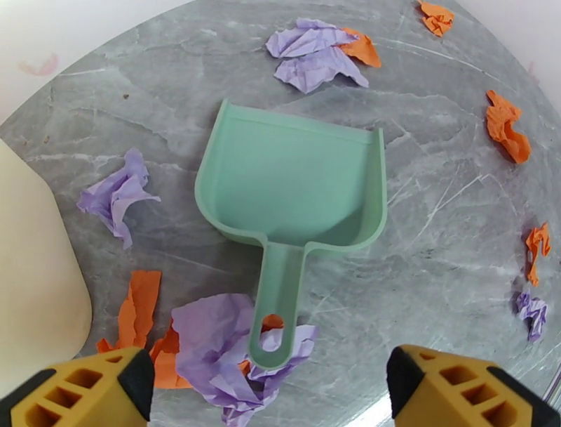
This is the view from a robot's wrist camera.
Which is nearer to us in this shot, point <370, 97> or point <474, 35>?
Point <370, 97>

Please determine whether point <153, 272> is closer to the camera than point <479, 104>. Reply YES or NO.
YES

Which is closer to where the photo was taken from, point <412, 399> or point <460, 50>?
Point <412, 399>

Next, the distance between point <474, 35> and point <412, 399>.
56.7 cm

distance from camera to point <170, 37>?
28.6 cm

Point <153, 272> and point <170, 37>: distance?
27.3 cm

